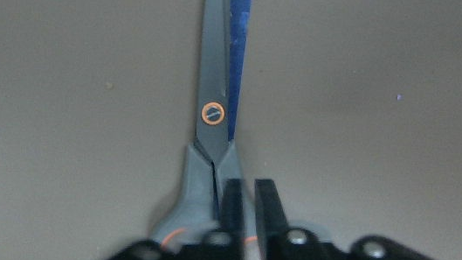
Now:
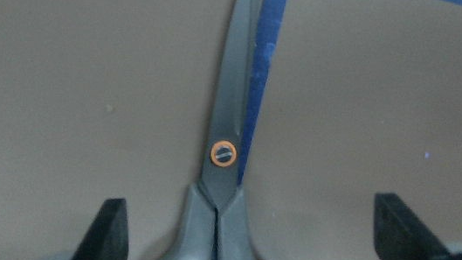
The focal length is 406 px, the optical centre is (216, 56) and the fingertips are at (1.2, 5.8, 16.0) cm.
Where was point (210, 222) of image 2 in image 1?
[208, 175]
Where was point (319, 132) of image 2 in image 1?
[297, 86]
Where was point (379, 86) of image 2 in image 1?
[348, 39]
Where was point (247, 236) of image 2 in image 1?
[242, 184]
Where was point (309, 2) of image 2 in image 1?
out of view
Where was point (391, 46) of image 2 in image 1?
[355, 3]
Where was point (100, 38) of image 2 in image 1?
[93, 25]
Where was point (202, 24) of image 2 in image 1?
[181, 1]
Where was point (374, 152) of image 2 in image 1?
[349, 99]
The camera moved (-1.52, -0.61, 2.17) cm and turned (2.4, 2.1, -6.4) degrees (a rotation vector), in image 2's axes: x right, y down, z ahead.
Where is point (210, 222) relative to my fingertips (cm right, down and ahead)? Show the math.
Match in image 1: (208, 175)
Lens distortion: small
Without the rotation = (208, 175) rotated by (-2.4, -2.1, 6.4) degrees = (179, 191)
Shift in x = 179 - 210 = -31 px
Pixels from centre = 179 - 216 = -37 px
Depth = (focal length * move right - pixels from centre * move ahead) / shift = (406 * (-1.52) - (-37) * 2.17) / (-31) = (-617.12 - (-80.29)) / (-31) = -536.83 / (-31) = 17.3 cm
Right of the camera = (x - centre x) * depth / focal length = (210 - 216) * 17.3 / 406 = -0.3 cm
Down from the camera = (y - centre y) * depth / focal length = (222 - 56) * 17.3 / 406 = 7.1 cm
From the fingertips = (right, down, depth) - fingertips = (-0.3, 7.1, 17.3) - (1.2, 5.8, 16.0) = (-1.5, 1.3, 1.3) cm
Between the fingers? maybe
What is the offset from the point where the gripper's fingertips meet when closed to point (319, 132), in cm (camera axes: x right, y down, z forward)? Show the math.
Match in image 1: (297, 86)
Lens distortion: small
Without the rotation = (297, 86) rotated by (-2.4, -2.1, 6.4) degrees = (277, 111)
Shift in x = 277 - 319 = -42 px
Pixels from centre = 277 - 216 = 61 px
Depth = (focal length * move right - pixels from centre * move ahead) / shift = (406 * (-1.52) - 61 * 2.17) / (-42) = (-617.12 - 132.37) / (-42) = -749.49 / (-42) = 17.8 cm
Right of the camera = (x - centre x) * depth / focal length = (319 - 216) * 17.8 / 406 = 4.5 cm
Down from the camera = (y - centre y) * depth / focal length = (132 - 56) * 17.8 / 406 = 3.3 cm
From the fingertips = (right, down, depth) - fingertips = (4.5, 3.3, 17.8) - (1.2, 5.8, 16.0) = (3.3, -2.5, 1.8) cm
Between the fingers? no
